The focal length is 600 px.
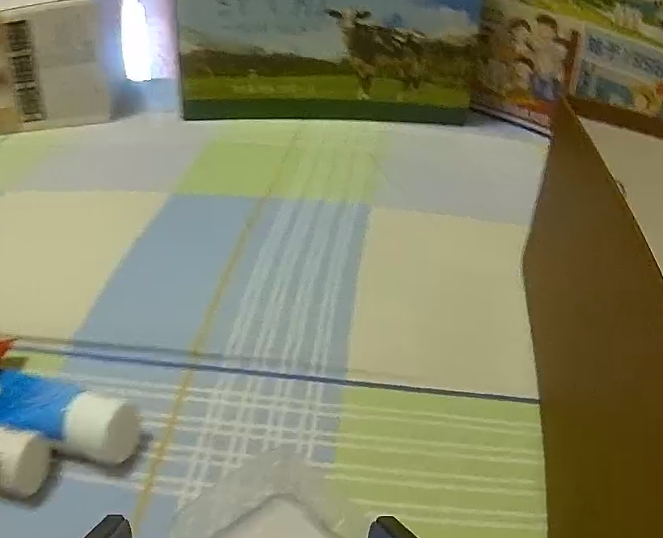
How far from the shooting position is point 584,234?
253mm

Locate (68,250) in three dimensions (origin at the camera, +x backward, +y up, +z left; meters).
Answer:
(-0.375, 0.017, 0.172)

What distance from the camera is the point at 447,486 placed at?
0.243 m

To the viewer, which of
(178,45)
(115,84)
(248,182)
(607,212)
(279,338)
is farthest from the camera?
(115,84)

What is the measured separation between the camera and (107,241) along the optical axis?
0.385m

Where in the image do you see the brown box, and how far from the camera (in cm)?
(624, 391), 17.8 cm

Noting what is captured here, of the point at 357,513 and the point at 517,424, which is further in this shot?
the point at 517,424

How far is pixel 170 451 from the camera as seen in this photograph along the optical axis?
249mm

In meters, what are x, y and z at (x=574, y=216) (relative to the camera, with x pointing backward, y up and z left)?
(-0.271, 0.028, -0.115)

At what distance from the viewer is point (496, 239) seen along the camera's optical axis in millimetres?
413

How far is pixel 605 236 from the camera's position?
0.727 ft

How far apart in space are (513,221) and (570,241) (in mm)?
161

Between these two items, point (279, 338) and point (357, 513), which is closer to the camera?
point (357, 513)

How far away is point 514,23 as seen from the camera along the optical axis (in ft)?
1.806

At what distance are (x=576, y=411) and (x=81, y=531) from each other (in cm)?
20.6

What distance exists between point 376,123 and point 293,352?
12.82 inches

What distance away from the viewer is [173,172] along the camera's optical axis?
1.540 ft

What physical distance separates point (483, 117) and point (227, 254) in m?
0.358
